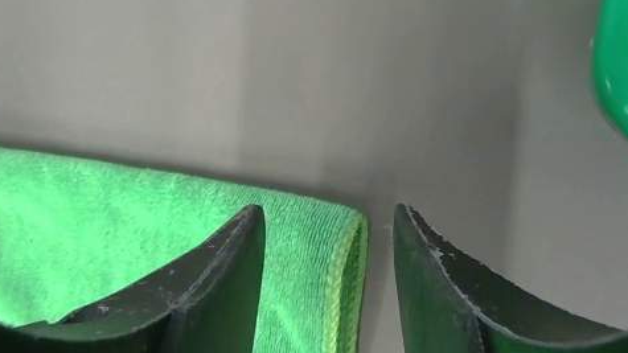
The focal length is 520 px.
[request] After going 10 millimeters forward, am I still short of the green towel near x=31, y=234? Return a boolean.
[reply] True
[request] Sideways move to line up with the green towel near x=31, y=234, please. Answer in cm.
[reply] 13.0 centimeters to the left, more or less.
